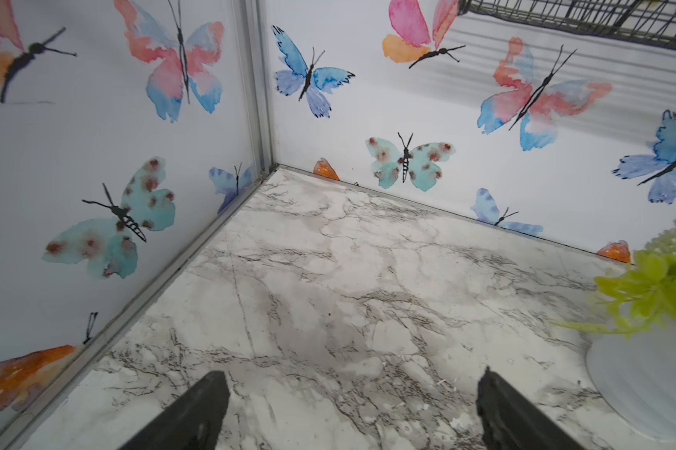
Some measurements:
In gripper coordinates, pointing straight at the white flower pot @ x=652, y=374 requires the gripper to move down.
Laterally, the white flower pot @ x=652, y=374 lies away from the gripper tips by 26 centimeters to the right.
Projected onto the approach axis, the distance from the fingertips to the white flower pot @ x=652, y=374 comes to 9 centimeters.
